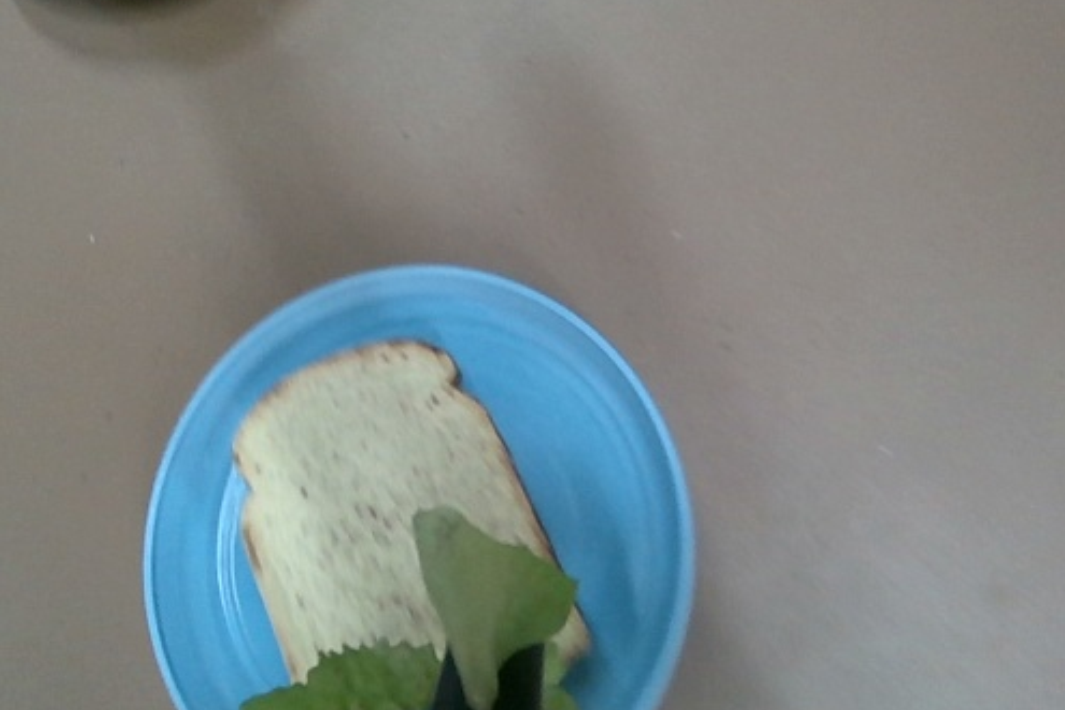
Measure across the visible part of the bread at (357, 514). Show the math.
Physical span ≈ 9.9 cm
Endpoints: (248, 558), (508, 454)
Apparent span = √((508 - 248)² + (558 - 454)²) = 280 px
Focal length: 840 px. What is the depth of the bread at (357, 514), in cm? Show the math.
Depth = focal length · physical span / apparent span = 840 · 9.9 / 280 = 29.7 cm
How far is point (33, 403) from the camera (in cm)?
35.0
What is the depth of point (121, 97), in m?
0.370
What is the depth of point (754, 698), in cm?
27.9
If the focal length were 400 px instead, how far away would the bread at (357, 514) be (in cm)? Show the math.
Depth = focal length · physical span / apparent span = 400 · 9.9 / 280 = 14.1 cm
